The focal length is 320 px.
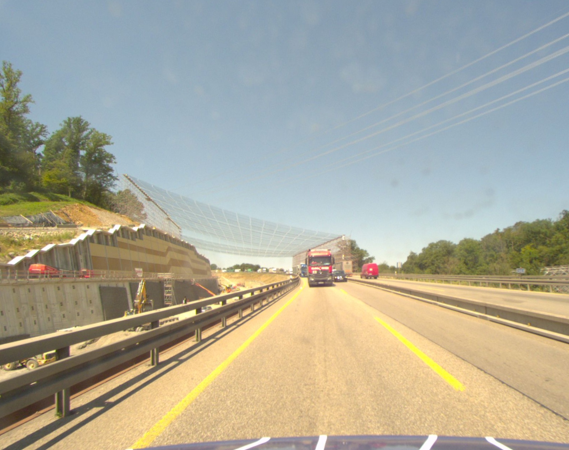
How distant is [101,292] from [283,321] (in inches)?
2090

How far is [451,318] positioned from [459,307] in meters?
0.87

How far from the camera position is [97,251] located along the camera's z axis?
6386 cm

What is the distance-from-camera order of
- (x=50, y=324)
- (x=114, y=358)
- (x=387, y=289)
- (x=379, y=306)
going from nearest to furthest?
(x=114, y=358) → (x=379, y=306) → (x=387, y=289) → (x=50, y=324)

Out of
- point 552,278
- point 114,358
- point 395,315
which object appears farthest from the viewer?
point 552,278

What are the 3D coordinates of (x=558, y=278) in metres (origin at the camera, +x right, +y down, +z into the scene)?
(14.88, 2.80, 15.56)

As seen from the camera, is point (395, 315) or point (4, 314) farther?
point (4, 314)

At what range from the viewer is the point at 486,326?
8218 millimetres

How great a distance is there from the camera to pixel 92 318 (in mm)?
51827

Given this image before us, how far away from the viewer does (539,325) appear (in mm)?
6184

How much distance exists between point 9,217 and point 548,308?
8022cm

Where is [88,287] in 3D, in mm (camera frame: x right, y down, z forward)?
(-29442, 9928, 53343)

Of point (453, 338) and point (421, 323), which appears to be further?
point (421, 323)

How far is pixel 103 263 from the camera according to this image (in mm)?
64695

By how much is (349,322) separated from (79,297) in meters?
52.4

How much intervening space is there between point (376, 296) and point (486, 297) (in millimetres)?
5974

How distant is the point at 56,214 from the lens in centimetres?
7401

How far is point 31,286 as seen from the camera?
43310 millimetres

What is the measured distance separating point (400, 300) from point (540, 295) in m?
7.41

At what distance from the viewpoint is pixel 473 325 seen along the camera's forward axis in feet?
27.8

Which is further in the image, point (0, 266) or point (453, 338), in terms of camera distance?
point (0, 266)

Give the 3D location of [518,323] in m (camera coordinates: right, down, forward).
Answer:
(5.72, 2.33, 6.95)

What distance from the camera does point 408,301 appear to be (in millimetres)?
15330
